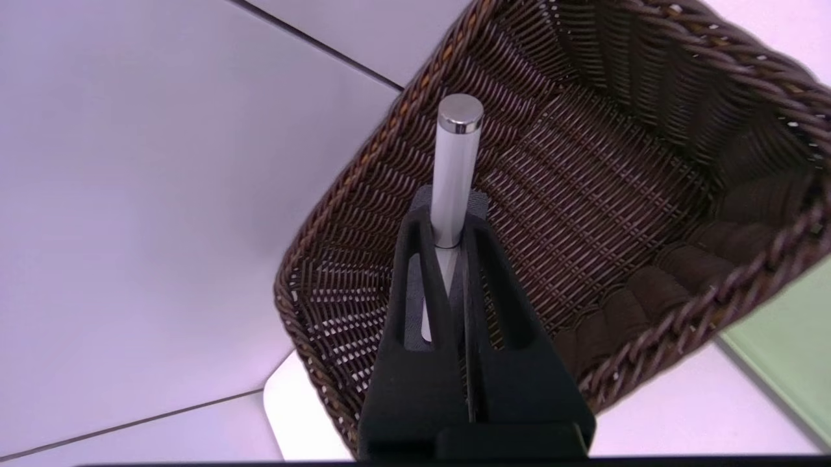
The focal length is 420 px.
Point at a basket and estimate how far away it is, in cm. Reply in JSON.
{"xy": [653, 182], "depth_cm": 25.7}
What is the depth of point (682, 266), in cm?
21.3
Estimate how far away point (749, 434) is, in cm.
23.2
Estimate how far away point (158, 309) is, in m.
0.300
